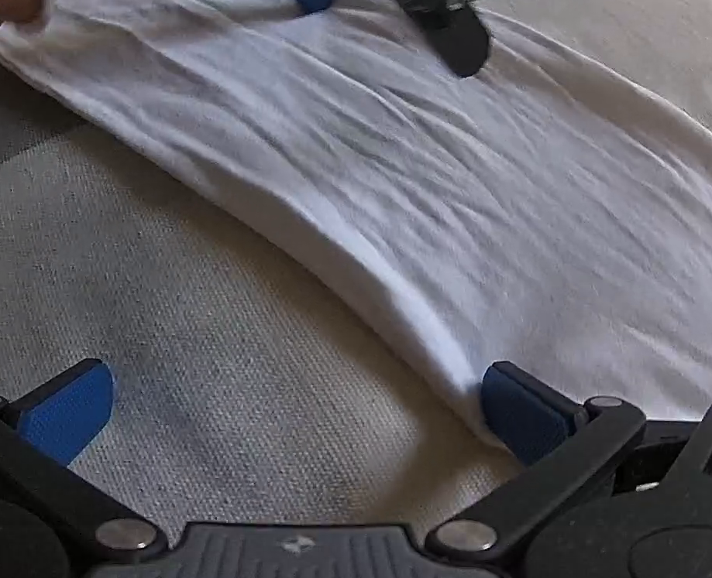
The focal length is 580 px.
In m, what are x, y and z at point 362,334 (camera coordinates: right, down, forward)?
(0.002, 0.013, 0.160)

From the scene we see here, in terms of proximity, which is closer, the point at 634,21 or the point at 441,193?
the point at 441,193

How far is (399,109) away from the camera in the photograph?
0.628ft

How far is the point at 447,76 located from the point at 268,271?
10.0cm

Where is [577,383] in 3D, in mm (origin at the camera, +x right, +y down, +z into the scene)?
(62, 27, 153)

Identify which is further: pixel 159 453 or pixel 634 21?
pixel 634 21

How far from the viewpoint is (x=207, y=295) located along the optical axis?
16.2 cm

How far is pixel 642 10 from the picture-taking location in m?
0.233

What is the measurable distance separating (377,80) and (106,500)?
0.172 meters

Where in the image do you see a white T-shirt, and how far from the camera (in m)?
(473, 183), 0.180 m

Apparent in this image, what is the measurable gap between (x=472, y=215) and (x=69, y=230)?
0.419 feet

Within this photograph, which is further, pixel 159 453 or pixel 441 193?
pixel 441 193

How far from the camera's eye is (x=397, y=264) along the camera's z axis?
0.165m

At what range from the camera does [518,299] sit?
0.537 ft

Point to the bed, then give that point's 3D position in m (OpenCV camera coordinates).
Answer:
[202,292], at (-0.044, 0.001, 0.162)

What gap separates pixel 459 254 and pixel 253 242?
6.1 cm

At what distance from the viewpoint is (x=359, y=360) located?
0.514 feet

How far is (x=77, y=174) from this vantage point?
0.583 ft

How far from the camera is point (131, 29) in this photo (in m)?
0.209
